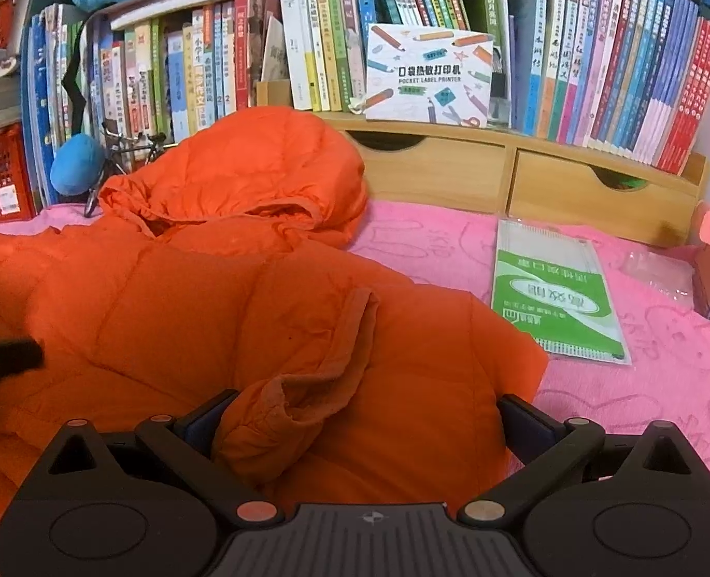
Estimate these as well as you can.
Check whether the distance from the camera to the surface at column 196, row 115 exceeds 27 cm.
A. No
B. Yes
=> B
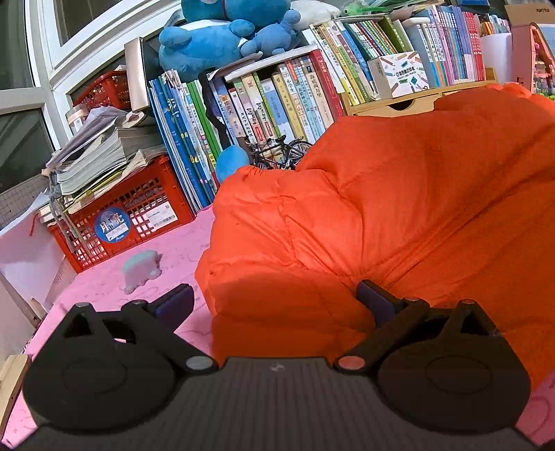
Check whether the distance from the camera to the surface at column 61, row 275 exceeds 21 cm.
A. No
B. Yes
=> B
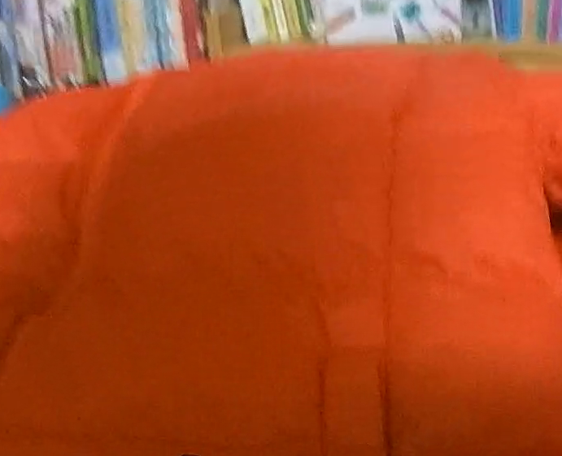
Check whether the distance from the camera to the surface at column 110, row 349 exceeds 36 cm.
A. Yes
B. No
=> B
